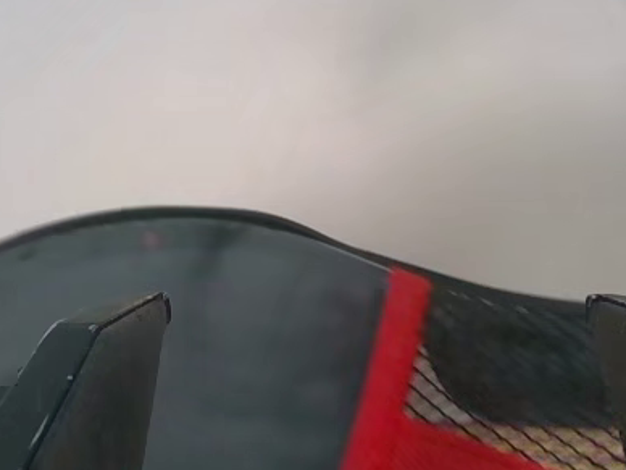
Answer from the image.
1. Of the point at 334,151 and the point at 315,315, which is a longer way from the camera?
The point at 334,151 lies farther out.
2. From where the camera sits, does the point at 310,364 lie nearer than the point at 171,265?
yep
3. Which is nearer to the camera, would you say: the point at 331,435 or the point at 146,181?
Closer: the point at 331,435
4. Distance from the point at 334,151 to the point at 310,364?
It comes to 11.6 cm.
5. Between the point at 171,265 and the point at 146,181, what's the distance?
approx 6.7 cm
6. Along the viewing direction, how far away is the point at 471,430?
Approximately 16.1 cm.
7. I'd like to know the distance between the point at 471,430 and the point at 331,435.
About 3.6 cm, straight-line.
